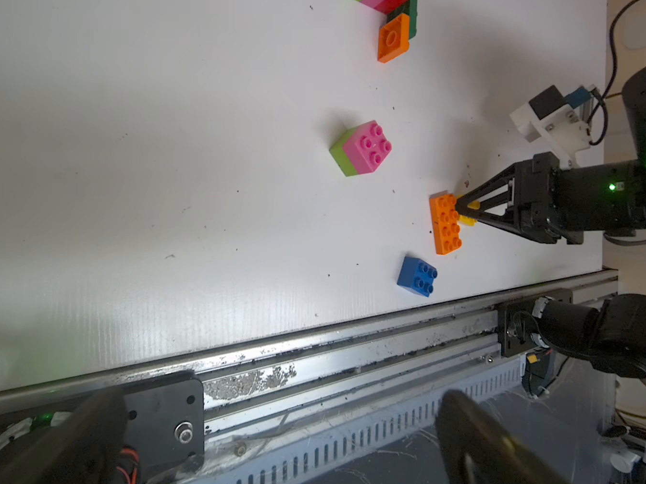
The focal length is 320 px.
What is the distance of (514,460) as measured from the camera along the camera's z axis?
74mm

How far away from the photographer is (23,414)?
0.586 feet

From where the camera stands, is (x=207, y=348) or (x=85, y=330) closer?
(x=85, y=330)

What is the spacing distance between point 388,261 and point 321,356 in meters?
0.117

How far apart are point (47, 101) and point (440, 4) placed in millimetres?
409

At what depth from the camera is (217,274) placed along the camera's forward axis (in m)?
0.251

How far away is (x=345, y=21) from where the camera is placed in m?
0.308

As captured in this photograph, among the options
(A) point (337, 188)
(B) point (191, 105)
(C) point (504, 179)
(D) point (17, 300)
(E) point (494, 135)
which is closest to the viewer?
(D) point (17, 300)

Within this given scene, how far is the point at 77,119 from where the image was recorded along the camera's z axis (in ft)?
0.620

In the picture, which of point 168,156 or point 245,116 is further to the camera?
point 245,116

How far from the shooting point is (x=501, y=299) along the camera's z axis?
0.483 meters

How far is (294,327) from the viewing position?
297 mm

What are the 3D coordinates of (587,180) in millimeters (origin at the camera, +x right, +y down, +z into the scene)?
(240, -55, 330)

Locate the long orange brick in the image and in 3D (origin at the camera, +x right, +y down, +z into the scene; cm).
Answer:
[447,226], at (14.2, -1.8, 40.1)

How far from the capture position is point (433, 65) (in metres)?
0.381

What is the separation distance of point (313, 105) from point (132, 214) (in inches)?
7.07

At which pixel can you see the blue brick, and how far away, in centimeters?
(418, 276), 35.9 centimeters

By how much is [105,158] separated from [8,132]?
5.4cm

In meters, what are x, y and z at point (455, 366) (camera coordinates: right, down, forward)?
(0.159, 0.142, 0.431)

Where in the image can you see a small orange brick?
(394, 39)
